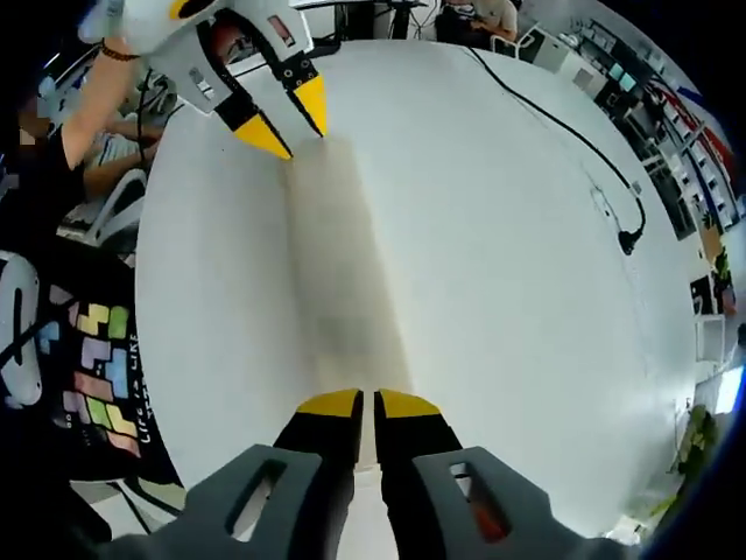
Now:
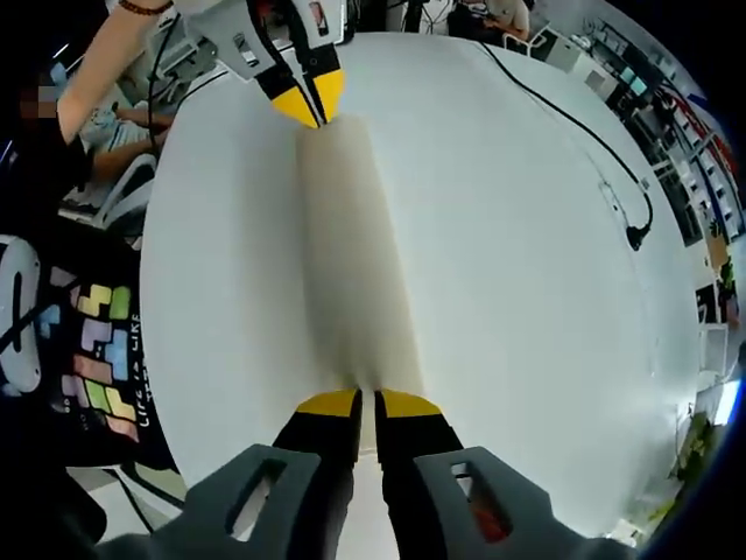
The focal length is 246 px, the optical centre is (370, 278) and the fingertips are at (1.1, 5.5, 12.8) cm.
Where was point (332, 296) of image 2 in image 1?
[322, 309]
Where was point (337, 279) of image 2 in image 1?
[325, 293]
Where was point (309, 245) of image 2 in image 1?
[298, 261]
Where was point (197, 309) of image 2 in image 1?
[193, 322]
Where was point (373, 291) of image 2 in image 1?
[360, 302]
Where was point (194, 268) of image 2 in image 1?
[188, 284]
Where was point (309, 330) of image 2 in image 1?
[301, 340]
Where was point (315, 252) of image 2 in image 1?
[303, 268]
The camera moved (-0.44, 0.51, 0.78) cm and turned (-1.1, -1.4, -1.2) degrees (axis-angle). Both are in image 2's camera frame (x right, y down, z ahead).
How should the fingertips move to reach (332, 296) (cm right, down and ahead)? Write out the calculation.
In image 1: (322, 309)
Lens distortion: small
Corrected for the turn = (322, 309) rotated by (1.1, 1.4, 1.2) degrees = (328, 303)
Disparity in y = 303 - 296 = 7 px, too small to triangulate
Depth ~ 13.5 cm
Right of the camera = (x - centre x) * depth / focal length = (332 - 370) * 13.5 / 246 = -2.1 cm
Down from the camera = (y - centre y) * depth / focal length = (296 - 278) * 13.5 / 246 = 1.0 cm
Offset = (right, down, depth) - fingertips = (-2.1, 1.0, 13.5) - (1.1, 5.5, 12.8) = (-3.2, -4.5, 0.7) cm
Between the fingers? no
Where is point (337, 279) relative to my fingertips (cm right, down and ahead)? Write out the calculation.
In image 1: (325, 293)
Lens distortion: small
Corrected for the turn = (325, 293) rotated by (1.1, 1.4, 1.2) degrees = (331, 287)
Disparity in y = 287 - 279 = 8 px, too small to triangulate
Depth ~ 13.6 cm
Right of the camera = (x - centre x) * depth / focal length = (337 - 370) * 13.6 / 246 = -1.8 cm
Down from the camera = (y - centre y) * depth / focal length = (279 - 278) * 13.6 / 246 = 0.1 cm
Offset = (right, down, depth) - fingertips = (-1.8, 0.1, 13.6) - (1.1, 5.5, 12.8) = (-2.9, -5.4, 0.8) cm
Between the fingers? no
